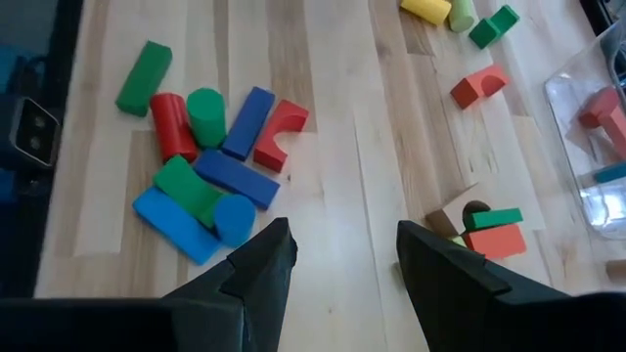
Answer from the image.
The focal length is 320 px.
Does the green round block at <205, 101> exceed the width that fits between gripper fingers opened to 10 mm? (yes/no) yes
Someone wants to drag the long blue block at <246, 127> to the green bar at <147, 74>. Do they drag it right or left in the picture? left
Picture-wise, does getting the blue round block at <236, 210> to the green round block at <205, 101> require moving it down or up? up
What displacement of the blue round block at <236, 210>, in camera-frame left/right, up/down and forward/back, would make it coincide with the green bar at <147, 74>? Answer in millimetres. 102 left / 120 up / 68 forward
